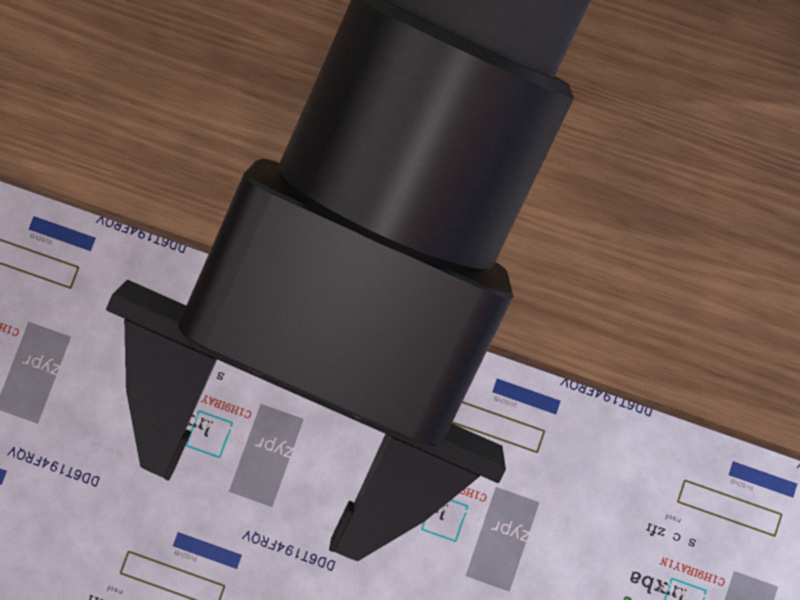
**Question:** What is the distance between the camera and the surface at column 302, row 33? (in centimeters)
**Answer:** 87.4 cm

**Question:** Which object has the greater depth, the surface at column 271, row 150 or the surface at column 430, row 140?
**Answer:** the surface at column 271, row 150

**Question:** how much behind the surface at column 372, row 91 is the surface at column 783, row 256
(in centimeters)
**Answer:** 45.0 cm

